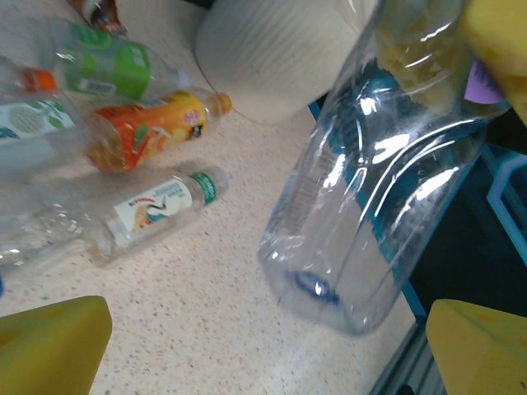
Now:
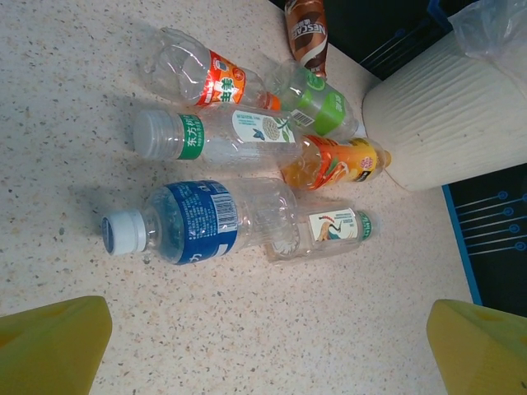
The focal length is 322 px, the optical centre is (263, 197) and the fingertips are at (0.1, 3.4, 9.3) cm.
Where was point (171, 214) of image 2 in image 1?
out of view
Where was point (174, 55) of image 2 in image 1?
out of view
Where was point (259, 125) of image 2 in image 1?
[4, 120]
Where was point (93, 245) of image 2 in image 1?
out of view
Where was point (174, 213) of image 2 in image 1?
out of view
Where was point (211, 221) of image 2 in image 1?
out of view
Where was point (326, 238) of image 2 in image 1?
[145, 223]
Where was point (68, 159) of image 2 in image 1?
out of view
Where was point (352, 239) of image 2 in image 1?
[184, 210]
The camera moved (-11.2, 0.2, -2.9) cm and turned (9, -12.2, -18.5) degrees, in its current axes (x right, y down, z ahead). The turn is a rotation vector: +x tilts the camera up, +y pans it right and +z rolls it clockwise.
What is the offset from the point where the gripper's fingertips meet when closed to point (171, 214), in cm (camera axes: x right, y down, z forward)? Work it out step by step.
In image 1: out of view, so can't triangulate
Depth ≈ 22.4 cm
Right of the camera = (x - centre x) × depth / focal length = (171 - 263) × 22.4 / 322 = -6.4 cm
Down from the camera = (y - centre y) × depth / focal length = (214 - 197) × 22.4 / 322 = 1.2 cm
Offset = (right, down, depth) - fingertips = (-6.4, 1.2, 22.4) - (0.1, 3.4, 9.3) = (-6.5, -2.2, 13.1) cm
Between the fingers? no
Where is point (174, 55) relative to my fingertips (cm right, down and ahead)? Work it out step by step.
In image 1: out of view, so can't triangulate
Depth ≈ 27.4 cm
Right of the camera ≈ -7.7 cm
Down from the camera ≈ -12.2 cm
Offset = (right, down, depth) - fingertips = (-7.7, -12.2, 27.4) - (0.1, 3.4, 9.3) = (-7.8, -15.6, 18.1) cm
Between the fingers? no
